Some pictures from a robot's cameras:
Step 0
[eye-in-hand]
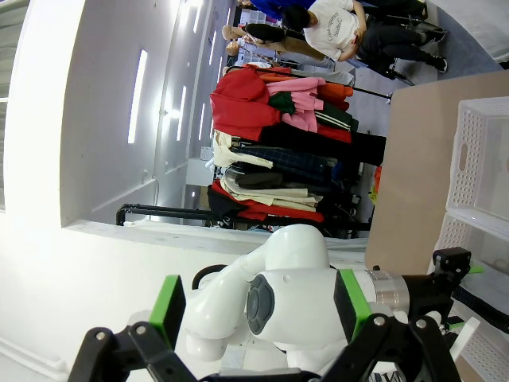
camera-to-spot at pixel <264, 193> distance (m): 1.93
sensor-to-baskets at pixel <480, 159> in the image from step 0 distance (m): 0.44
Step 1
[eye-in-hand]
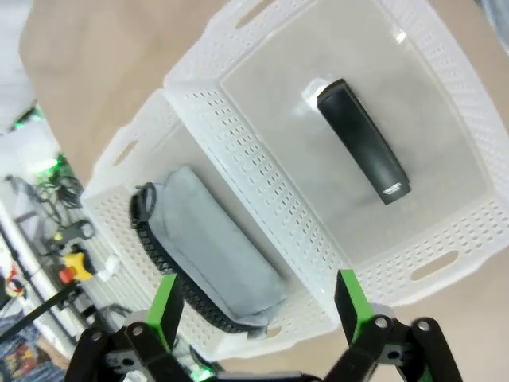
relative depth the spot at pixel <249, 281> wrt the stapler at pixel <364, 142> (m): 0.11
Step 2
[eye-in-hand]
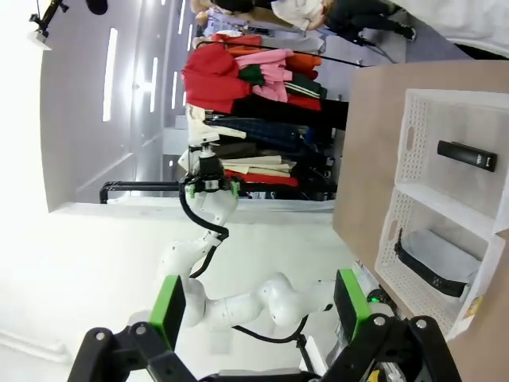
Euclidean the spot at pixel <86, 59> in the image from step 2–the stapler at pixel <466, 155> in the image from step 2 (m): 2.87
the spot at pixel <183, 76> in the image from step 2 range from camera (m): 1.79
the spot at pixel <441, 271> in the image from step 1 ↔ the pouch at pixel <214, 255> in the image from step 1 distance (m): 0.25
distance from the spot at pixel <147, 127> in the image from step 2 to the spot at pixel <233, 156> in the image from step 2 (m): 3.47
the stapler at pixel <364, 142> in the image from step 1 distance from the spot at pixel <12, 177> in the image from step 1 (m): 0.74
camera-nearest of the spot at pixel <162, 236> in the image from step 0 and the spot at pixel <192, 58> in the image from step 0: spot at pixel <162, 236> in the image from step 0
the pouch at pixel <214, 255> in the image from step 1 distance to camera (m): 0.34
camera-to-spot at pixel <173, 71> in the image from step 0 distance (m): 4.13
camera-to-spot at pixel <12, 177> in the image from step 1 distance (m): 0.51
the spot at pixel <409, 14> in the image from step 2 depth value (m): 1.62
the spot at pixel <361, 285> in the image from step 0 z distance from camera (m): 0.29
